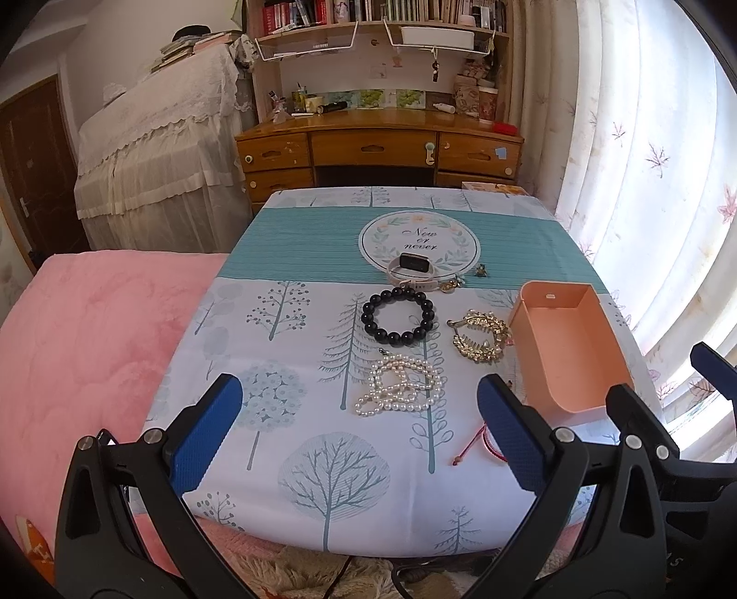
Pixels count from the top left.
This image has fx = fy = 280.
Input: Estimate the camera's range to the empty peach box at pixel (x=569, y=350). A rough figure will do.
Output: roughly 28 cm
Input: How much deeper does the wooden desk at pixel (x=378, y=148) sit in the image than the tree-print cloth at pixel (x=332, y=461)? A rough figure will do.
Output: roughly 76 cm
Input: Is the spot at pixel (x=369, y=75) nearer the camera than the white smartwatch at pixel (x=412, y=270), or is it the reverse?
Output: the white smartwatch at pixel (x=412, y=270)
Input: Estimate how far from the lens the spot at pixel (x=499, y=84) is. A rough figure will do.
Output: roughly 97 cm
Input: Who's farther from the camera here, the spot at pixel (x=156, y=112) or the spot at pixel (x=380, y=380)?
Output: the spot at pixel (x=156, y=112)
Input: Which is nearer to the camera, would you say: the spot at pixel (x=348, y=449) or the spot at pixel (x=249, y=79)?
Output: the spot at pixel (x=348, y=449)
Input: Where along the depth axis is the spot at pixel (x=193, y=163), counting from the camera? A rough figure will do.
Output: roughly 99 cm
